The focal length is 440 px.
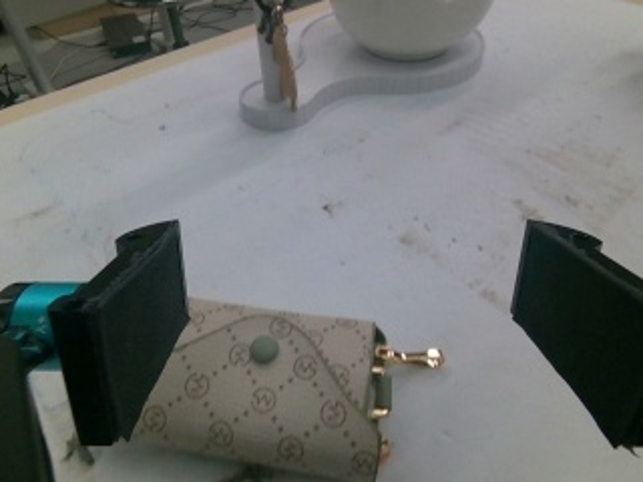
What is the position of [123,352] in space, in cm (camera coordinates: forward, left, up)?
(7.4, 3.4, -1.9)

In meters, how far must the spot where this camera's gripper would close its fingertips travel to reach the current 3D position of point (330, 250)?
0.12

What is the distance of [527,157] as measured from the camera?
0.963 ft

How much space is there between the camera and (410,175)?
0.28 m

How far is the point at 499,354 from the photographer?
0.19 metres

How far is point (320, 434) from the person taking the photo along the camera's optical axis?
0.14m

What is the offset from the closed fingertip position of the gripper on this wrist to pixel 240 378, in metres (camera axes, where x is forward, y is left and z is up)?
(0.040, 0.036, -0.041)

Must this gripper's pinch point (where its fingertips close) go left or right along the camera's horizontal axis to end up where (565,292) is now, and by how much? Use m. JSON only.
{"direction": "right", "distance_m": 0.042}

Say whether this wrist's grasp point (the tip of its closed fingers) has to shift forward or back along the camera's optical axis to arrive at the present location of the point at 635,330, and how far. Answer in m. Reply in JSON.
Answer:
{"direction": "back", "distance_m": 0.042}

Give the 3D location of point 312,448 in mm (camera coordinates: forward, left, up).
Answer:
(142, 3, -68)

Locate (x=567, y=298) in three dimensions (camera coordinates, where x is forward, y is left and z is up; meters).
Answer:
(0.088, -0.049, -0.011)

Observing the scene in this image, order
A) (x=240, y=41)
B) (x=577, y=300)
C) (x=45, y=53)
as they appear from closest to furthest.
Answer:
(x=577, y=300) < (x=240, y=41) < (x=45, y=53)

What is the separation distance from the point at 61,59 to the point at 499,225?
2.16m

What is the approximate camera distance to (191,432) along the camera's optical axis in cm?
14.9

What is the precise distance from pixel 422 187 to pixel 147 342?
0.718 feet

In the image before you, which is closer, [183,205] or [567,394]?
[567,394]

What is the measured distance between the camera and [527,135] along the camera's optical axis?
313 mm

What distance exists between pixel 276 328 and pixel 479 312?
0.10 meters

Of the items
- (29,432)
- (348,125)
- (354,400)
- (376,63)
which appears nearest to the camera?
(29,432)

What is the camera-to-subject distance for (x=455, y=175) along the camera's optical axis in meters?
0.28

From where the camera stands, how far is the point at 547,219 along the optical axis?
0.25m

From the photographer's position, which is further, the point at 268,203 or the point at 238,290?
the point at 268,203

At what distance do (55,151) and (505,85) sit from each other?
0.36 m

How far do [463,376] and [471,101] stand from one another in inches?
9.44

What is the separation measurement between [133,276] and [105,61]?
210.7 cm

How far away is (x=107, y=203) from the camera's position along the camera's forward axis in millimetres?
266

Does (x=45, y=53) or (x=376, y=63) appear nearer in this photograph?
(x=376, y=63)
